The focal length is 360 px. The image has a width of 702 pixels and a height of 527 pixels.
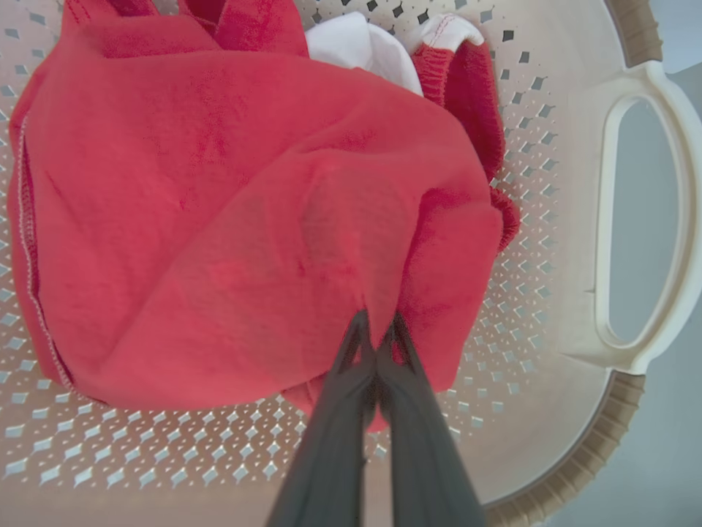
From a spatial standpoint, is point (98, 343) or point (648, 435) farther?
point (648, 435)

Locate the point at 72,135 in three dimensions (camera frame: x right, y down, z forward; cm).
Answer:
(-9.8, -4.5, 13.1)

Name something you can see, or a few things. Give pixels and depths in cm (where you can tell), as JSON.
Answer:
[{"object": "basket", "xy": [655, 219], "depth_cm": 27.1}, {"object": "red clothes", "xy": [213, 219]}]

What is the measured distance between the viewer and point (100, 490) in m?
0.152

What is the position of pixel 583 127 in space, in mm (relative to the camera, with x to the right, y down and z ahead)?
(89, -52, 126)

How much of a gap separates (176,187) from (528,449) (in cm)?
16.4

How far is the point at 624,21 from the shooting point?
0.101m

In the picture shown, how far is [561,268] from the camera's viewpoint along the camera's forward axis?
0.467 feet

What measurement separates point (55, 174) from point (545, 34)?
0.191 metres

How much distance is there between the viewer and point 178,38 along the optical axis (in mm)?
137

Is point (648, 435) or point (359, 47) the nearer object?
point (359, 47)

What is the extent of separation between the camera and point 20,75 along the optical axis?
0.518 feet

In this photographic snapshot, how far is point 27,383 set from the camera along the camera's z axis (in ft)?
0.580

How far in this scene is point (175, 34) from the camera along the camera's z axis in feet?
0.450

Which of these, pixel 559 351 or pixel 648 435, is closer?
pixel 559 351

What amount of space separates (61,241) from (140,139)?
0.056 metres

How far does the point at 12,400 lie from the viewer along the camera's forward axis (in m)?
0.169

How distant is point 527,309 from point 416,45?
12.7 centimetres
